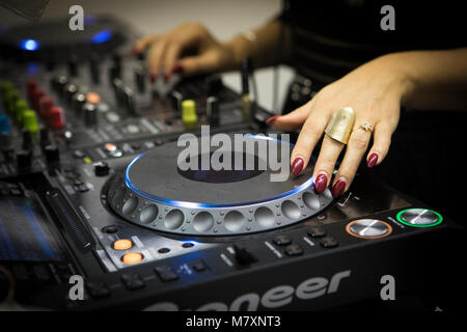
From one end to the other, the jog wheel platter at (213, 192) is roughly 20 centimeters.
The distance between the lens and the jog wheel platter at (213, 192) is 78 centimeters.
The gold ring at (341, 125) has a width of 2 centimeters.
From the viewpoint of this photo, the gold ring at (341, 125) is 86 centimeters away.
